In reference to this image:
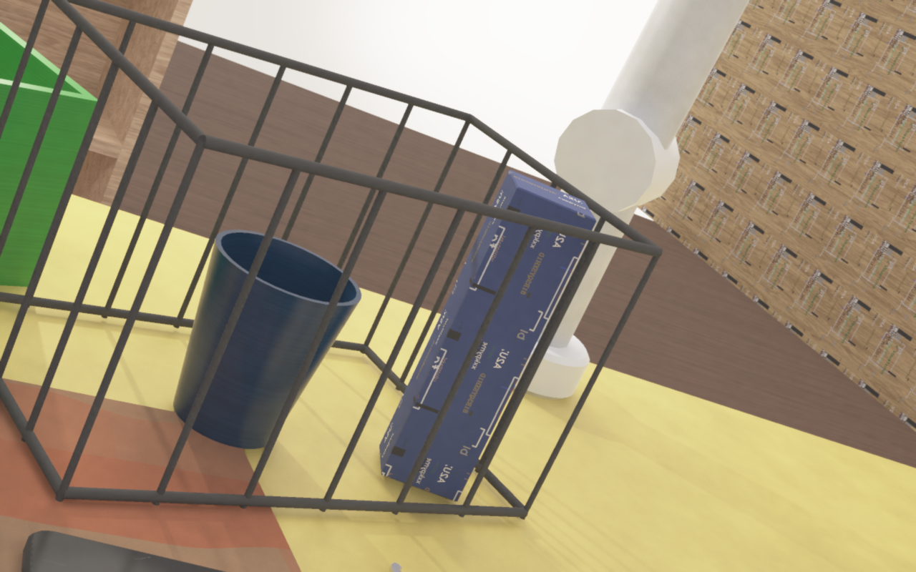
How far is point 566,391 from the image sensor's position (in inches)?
40.11

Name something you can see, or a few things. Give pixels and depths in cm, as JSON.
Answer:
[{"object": "box", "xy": [497, 344], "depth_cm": 75.0}]

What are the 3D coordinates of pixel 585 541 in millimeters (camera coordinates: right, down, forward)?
(75, 152, 813)

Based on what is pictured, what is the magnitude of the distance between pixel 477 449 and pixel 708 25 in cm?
35.9

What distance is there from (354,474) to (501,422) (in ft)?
0.34

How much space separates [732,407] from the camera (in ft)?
12.49

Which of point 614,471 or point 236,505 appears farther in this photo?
point 614,471

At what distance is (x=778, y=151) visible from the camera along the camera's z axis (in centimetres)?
534.7

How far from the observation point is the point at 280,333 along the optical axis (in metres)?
0.69

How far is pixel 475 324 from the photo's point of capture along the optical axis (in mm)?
745

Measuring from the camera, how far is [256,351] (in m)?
0.70

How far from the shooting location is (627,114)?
0.95 meters

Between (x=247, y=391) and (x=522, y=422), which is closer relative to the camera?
(x=247, y=391)

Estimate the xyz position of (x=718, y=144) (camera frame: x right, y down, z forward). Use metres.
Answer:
(1.078, -0.587, 5.663)

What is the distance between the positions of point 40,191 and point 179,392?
148 millimetres

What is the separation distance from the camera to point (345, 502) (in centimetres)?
70.8

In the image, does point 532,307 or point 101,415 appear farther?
point 532,307

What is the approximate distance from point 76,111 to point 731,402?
3269 millimetres
